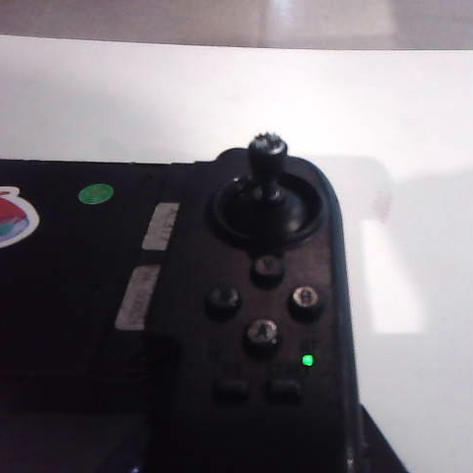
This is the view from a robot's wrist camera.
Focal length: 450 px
The red cartoon sticker at (8, 217) lies roughly 87mm from the fingertips.
To center the remote control at (249, 342) on the tool axis, the gripper moves 1mm to the left and 20mm up.
